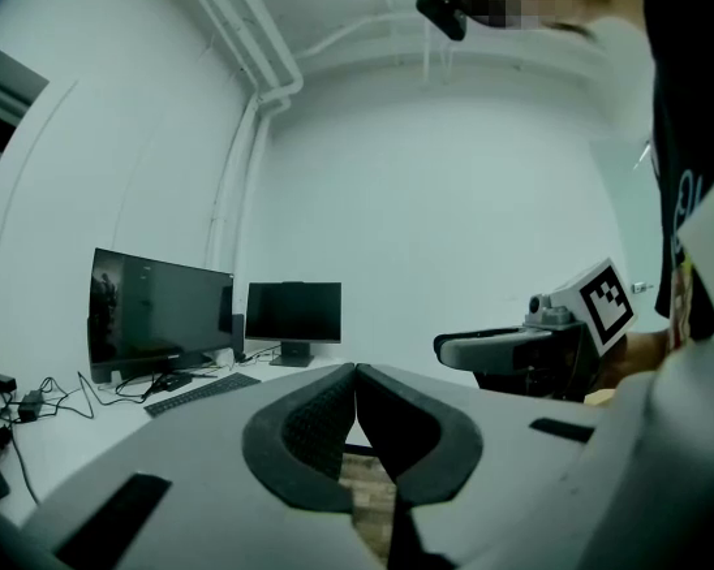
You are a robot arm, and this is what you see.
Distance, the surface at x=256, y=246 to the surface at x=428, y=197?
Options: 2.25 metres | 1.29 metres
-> 1.29 metres
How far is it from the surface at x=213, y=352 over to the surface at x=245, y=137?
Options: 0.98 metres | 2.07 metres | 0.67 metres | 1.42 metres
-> 1.42 metres
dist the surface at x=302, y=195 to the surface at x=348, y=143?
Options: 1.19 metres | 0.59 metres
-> 0.59 metres
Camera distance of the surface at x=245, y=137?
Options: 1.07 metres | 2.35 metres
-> 1.07 metres
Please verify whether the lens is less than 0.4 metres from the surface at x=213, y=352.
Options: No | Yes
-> No
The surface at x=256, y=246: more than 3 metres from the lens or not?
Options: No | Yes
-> No
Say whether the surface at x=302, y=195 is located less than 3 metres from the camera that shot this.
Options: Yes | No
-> Yes
